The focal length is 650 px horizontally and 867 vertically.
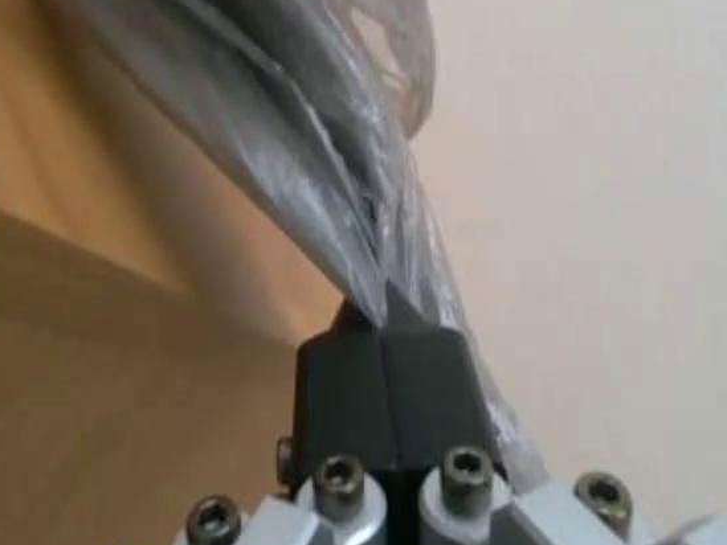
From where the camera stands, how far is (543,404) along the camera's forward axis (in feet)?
1.188

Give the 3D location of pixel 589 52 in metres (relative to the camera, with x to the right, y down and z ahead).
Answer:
(0.134, -0.099, 0.388)

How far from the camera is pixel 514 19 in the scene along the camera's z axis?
0.403m

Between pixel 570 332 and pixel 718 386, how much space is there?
7.5 centimetres

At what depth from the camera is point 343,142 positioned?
129mm

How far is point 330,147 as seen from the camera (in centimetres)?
12.6

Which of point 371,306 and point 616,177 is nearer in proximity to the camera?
point 371,306

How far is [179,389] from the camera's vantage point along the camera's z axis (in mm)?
140

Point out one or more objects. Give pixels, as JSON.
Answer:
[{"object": "bag", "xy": [219, 11]}]

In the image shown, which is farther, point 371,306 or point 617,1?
point 617,1

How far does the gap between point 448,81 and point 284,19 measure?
29.6cm

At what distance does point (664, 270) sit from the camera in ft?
1.175

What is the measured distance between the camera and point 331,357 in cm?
11.8

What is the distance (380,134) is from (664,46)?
1.015 ft

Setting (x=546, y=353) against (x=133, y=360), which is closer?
(x=133, y=360)

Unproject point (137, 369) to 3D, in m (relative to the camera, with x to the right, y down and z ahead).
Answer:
(-0.045, 0.015, 0.126)

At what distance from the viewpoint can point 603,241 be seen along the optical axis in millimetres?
369

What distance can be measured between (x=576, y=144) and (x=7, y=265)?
34.5 cm
